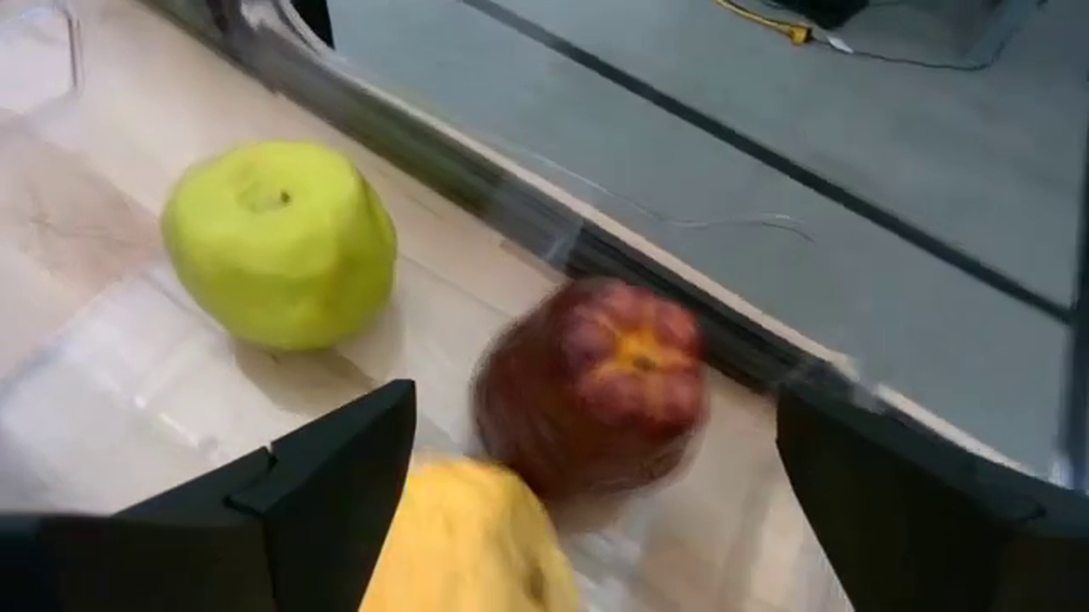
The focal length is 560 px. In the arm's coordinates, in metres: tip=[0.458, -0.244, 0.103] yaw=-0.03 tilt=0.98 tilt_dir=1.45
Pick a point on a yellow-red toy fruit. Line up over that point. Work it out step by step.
Yellow-red toy fruit: pixel (594, 390)
Going straight down, the gripper lands at: (533, 537)
Error right in the image ≈ 0.006 m
Error up in the image ≈ 0.019 m
Image right, in the arm's axes = (cos(yaw), sin(yaw)) = (cos(-0.03), sin(-0.03)) = (1.000, -0.030)
Image up, in the arm's axes = (-sin(yaw), cos(yaw)) = (0.030, 1.000)
Move = error right × image right + error up × image up = 0.006 × (1.000, -0.030) + 0.019 × (0.030, 1.000) = (0.007, 0.019) m
Target = tip + move = (0.458, -0.244) + (0.007, 0.019) = (0.465, -0.225) m
Distance to move = √(0.007² + 0.019²) = 0.02025 m
Lined up to begin with (within 0.02 m)? 0.02025 ≥ 0.02, so no
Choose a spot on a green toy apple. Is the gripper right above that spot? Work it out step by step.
Green toy apple: pixel (279, 243)
Going straight down, the gripper lands at: (533, 537)
Error right in the image ≈ -0.088 m
Error up in the image ≈ 0.067 m
Image right, in the arm's axes = (cos(yaw), sin(yaw)) = (cos(-0.03), sin(-0.03)) = (1.000, -0.030)
Image up, in the arm's axes = (-sin(yaw), cos(yaw)) = (0.030, 1.000)
Move = error right × image right + error up × image up = -0.088 × (1.000, -0.030) + 0.067 × (0.030, 1.000) = (-0.086, 0.070) m
Target = tip + move = (0.458, -0.244) + (-0.086, 0.070) = (0.372, -0.174) m
Distance to move = √((-0.086)² + 0.070²) = 0.111 m
Lined up (within 0.02 m)? 0.111 ≥ 0.02, so no
